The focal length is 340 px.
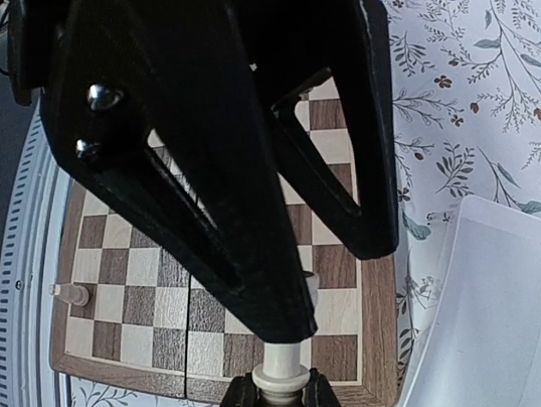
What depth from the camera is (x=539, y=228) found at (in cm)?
19.7

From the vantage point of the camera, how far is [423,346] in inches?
7.74

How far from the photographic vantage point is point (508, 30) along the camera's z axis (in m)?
0.30

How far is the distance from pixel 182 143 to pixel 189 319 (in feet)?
0.67

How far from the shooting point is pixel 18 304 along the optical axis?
29.3 cm

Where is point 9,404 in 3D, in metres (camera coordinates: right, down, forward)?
(-0.287, 0.216, 0.253)

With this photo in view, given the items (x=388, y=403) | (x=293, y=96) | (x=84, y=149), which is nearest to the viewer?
(x=84, y=149)

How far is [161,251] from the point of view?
25.4cm

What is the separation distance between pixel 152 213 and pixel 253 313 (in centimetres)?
3.2

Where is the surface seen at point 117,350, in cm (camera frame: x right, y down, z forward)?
(-12.0, 11.3, 23.2)

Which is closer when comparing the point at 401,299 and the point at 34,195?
the point at 401,299

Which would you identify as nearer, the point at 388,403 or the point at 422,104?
the point at 388,403

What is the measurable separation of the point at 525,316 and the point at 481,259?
5.9 cm

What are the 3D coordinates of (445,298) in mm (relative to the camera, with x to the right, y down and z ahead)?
(127, 68, 220)

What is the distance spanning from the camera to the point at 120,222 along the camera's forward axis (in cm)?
27.2

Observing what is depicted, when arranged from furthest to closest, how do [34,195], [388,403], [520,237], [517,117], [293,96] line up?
[34,195] > [517,117] > [520,237] > [388,403] > [293,96]

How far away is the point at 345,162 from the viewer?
0.25 meters

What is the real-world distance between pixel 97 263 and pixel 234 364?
14.5cm

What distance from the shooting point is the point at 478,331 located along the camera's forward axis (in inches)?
8.09

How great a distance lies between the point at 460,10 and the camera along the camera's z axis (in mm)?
318

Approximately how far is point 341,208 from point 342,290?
0.13 meters

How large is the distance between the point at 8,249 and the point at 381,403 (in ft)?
1.36
